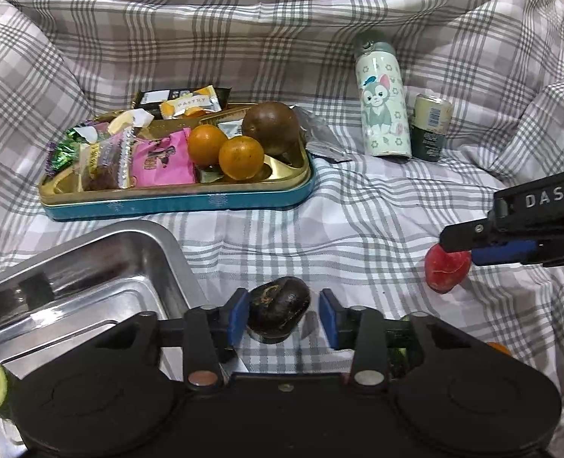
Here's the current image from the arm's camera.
what depth is the cloth seen at (360, 225) at
Use millimeters. Leave out the unit. 249
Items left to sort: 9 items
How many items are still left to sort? 9 items
How far from the camera would you say the brown fruit seen at (271, 127) is in millimeters? Leave out the unit. 264
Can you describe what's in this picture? A black gripper with blue fingertips is around a dark, shiny object on a plaid cloth, with a metal tray at the left and a tray of fruit and wrapped snacks behind it.
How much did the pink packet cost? The photo doesn't show what the pink packet cost, so I can't tell.
Depth to pixel (301, 101), please. Use millimeters. Leave out the unit. 392
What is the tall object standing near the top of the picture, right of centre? It's a pale green bottle with a cartoon animal on it.
